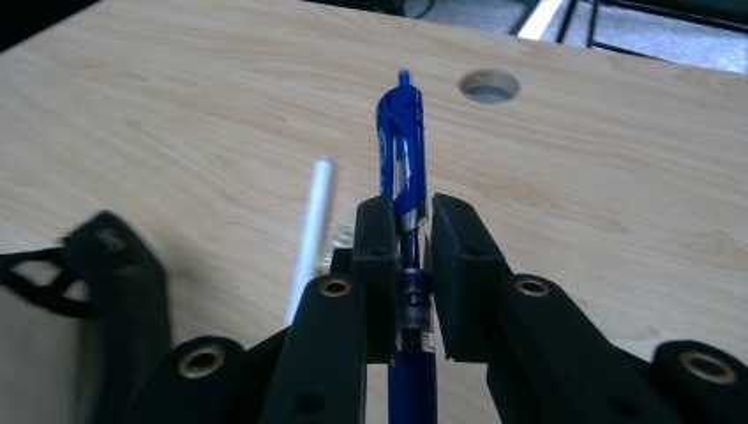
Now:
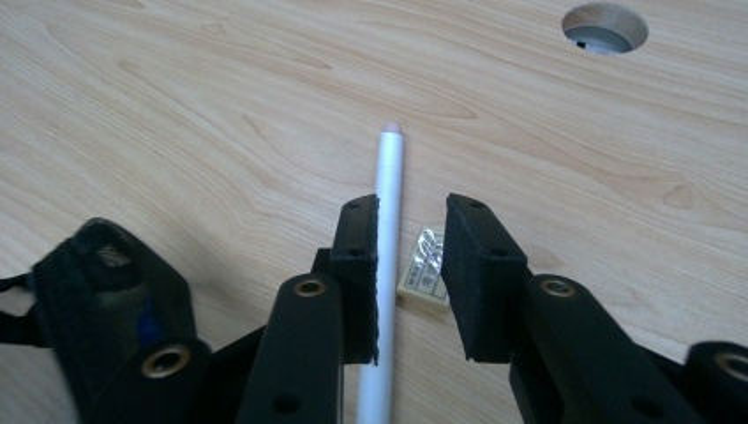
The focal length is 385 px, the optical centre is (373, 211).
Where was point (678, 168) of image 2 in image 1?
[530, 179]
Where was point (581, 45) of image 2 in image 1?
[471, 98]
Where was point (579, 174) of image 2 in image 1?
[459, 185]
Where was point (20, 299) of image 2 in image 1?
[48, 270]
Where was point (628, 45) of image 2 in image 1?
[508, 97]
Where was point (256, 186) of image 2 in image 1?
[223, 203]
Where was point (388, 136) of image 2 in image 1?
[321, 164]
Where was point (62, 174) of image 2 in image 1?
[76, 201]
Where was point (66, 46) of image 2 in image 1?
[85, 111]
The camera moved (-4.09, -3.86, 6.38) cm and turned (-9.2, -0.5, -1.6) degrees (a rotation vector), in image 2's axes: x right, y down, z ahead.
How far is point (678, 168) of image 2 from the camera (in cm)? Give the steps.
Match in image 1: (530, 179)
Lens distortion: small
With the camera's turn undone = (530, 179) rotated by (9.2, 0.5, 1.6) degrees = (540, 120)
Shift in x = 540 - 678 = -138 px
Pixels from centre = 540 - 373 = 167 px
Depth = (focal length · move right - pixels from centre · move ahead) / shift = (385 · (-4.09) - 167 · 6.38) / (-138) = (-1574.65 - 1065.46) / (-138) = -2640.11 / (-138) = 19.1 cm
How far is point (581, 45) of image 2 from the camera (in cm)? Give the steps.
Match in image 1: (471, 98)
Lens distortion: small
With the camera's turn undone = (471, 98) rotated by (9.2, 0.5, 1.6) degrees = (485, 30)
Shift in x = 485 - 581 = -96 px
Pixels from centre = 485 - 373 = 112 px
Depth = (focal length · move right - pixels from centre · move ahead) / shift = (385 · (-4.09) - 112 · 6.38) / (-96) = (-1574.65 - 714.56) / (-96) = -2289.21 / (-96) = 23.8 cm
